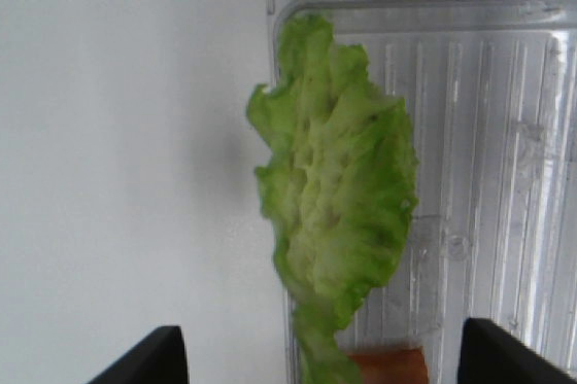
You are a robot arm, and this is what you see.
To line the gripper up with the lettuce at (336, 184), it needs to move 0.6 cm right.
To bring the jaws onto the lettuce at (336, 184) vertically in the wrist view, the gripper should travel 2.6 cm up.
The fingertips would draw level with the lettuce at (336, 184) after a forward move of 5.7 cm.
